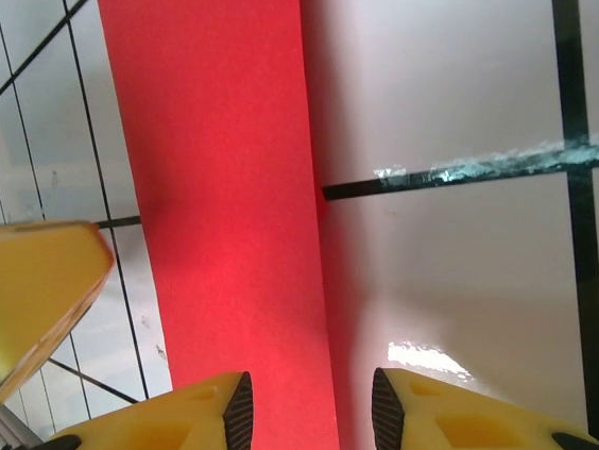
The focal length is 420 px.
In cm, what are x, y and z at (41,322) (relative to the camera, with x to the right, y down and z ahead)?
(-6.5, 2.5, 10.5)

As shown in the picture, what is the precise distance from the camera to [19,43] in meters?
0.250

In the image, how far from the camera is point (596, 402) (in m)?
0.079

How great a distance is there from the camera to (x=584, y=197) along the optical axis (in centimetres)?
7.5

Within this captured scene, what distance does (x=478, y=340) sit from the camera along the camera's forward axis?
0.093 m

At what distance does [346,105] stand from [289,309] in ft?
0.196

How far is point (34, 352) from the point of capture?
0.107 m

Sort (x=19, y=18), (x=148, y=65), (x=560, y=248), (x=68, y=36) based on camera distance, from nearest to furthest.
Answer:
(x=560, y=248), (x=148, y=65), (x=68, y=36), (x=19, y=18)

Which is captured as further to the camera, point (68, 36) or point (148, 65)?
point (68, 36)

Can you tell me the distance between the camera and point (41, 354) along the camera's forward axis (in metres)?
0.123

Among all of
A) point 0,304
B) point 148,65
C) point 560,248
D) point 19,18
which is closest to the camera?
point 560,248

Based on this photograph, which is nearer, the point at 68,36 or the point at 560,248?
the point at 560,248

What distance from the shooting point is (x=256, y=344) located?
13.8 cm

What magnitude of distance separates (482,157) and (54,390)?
0.381 metres

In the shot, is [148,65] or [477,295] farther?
[148,65]

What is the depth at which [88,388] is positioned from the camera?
282 mm

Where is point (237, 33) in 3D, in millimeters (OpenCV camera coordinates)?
(-17, -54, 119)

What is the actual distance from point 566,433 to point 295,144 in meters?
0.084

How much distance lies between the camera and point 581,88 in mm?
73

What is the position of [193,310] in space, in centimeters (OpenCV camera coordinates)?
(-4.0, 3.2, 15.9)

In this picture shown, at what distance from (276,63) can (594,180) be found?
7.8 centimetres

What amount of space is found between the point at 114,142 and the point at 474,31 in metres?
0.162
